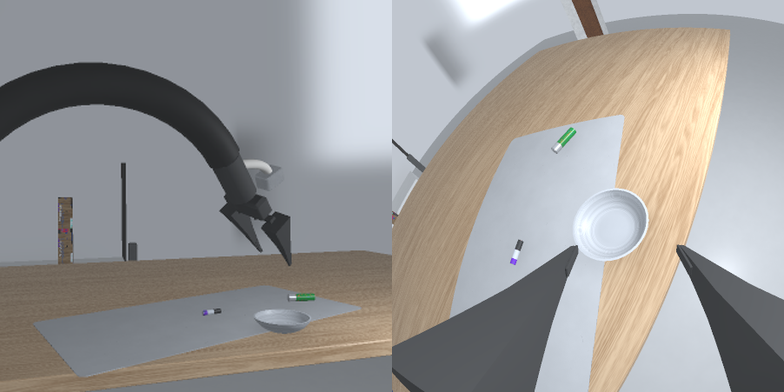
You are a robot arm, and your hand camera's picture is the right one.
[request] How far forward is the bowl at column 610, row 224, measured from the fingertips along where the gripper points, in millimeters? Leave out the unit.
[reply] 176
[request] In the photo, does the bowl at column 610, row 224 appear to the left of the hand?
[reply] yes
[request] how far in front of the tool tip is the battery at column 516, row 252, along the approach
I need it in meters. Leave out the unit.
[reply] 0.178
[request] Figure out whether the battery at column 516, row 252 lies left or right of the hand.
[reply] left
